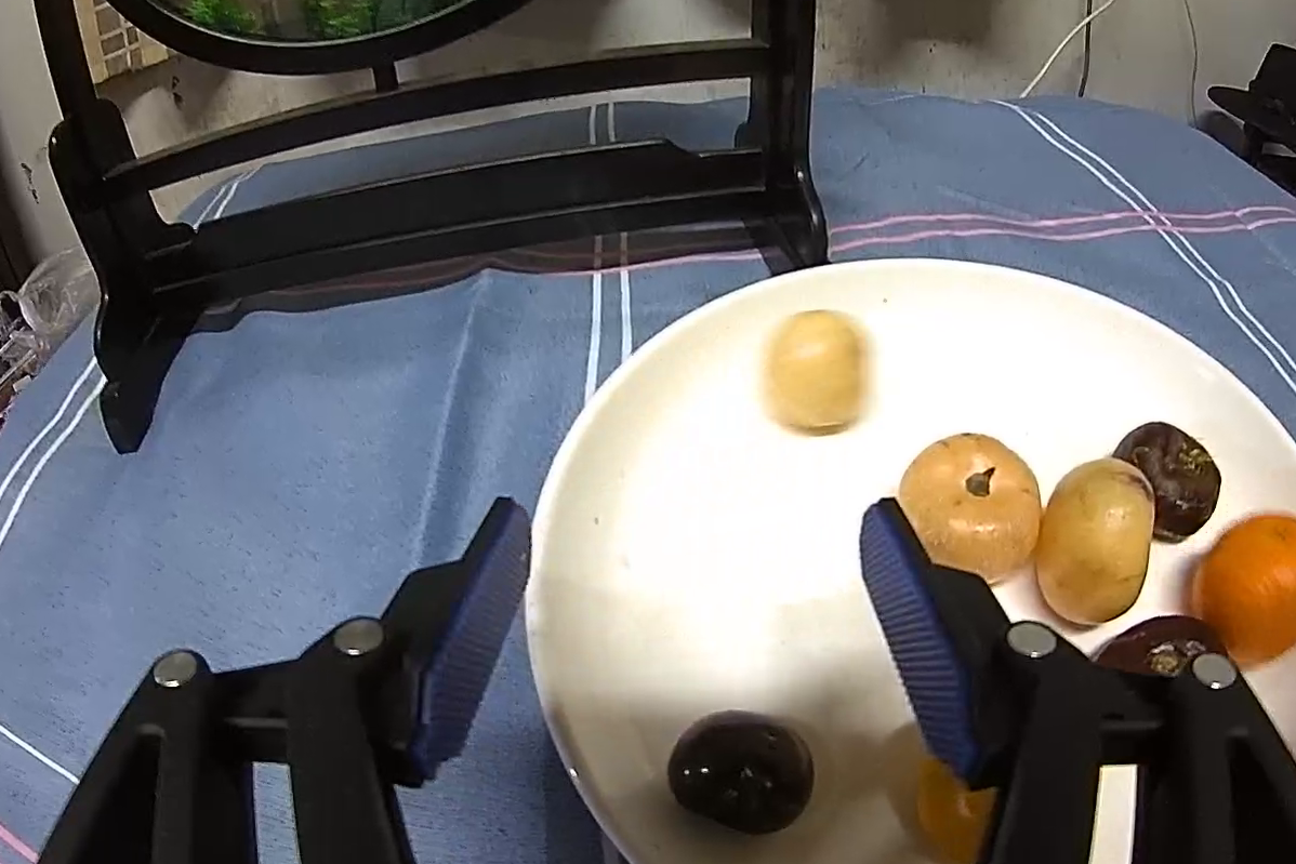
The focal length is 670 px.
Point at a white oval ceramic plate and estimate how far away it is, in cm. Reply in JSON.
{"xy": [695, 580], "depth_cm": 17.9}
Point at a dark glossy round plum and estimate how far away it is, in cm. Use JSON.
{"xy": [737, 770], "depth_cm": 11.5}
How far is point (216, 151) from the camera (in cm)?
23.8
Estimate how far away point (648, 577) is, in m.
0.177
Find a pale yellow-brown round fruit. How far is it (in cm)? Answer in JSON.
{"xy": [815, 360], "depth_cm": 20.8}
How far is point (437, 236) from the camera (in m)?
0.287
